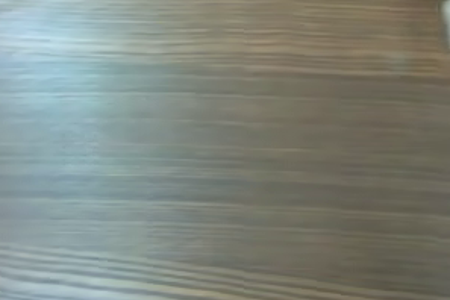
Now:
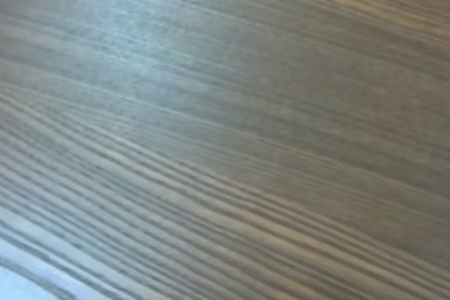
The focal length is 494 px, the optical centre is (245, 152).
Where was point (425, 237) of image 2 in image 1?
[232, 247]
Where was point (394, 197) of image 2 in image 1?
[192, 218]
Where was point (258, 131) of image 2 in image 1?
[49, 194]
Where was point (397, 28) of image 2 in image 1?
[145, 57]
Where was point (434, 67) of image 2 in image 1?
[189, 84]
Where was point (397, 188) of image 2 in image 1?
[192, 209]
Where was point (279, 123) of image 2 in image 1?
[66, 181]
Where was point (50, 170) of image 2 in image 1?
out of view
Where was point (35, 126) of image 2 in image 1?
out of view
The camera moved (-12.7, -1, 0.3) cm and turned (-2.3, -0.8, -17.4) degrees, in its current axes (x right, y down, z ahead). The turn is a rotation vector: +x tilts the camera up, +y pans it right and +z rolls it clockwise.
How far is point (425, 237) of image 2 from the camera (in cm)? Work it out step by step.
Same point in image 1: (232, 247)
Lens distortion: small
With the camera's turn undone = (232, 247) rotated by (2.3, 0.8, 17.4) degrees = (214, 220)
Parallax in x = 214 - 425 = -211 px
Pixels from centre = 214 - 245 = -31 px
Depth = (focal length * move right - pixels from centre * move ahead) / parallax = (494 * (-12.7) - (-31) * 0.3) / (-211) = (-6273.8 - (-9.3)) / (-211) = -6264.5 / (-211) = 29.7 cm
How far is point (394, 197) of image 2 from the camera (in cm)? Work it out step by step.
Same point in image 1: (192, 218)
Lens distortion: small
With the camera's turn undone = (192, 218) rotated by (2.3, 0.8, 17.4) degrees = (185, 180)
Parallax in x = 185 - 394 = -209 px
Pixels from centre = 185 - 245 = -60 px
Depth = (focal length * move right - pixels from centre * move ahead) / parallax = (494 * (-12.7) - (-60) * 0.3) / (-209) = (-6273.8 - (-18)) / (-209) = -6255.8 / (-209) = 29.9 cm
